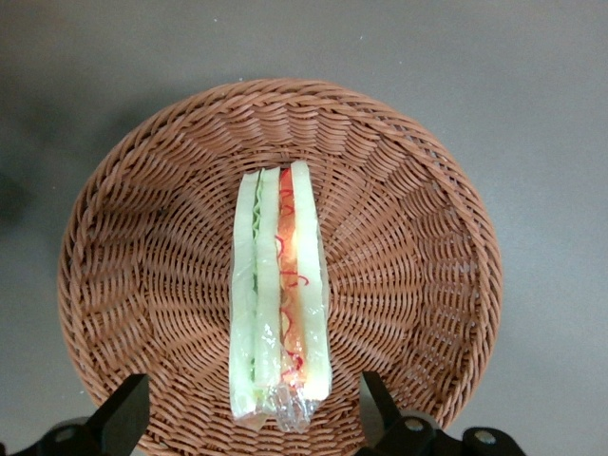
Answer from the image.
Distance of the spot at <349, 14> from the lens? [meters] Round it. 0.26 m.
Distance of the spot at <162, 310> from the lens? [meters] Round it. 0.28 m.
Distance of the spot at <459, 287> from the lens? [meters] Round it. 0.26 m.
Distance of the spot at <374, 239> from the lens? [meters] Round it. 0.27 m.
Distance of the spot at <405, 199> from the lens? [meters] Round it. 0.27 m.
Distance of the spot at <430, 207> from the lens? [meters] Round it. 0.25 m.
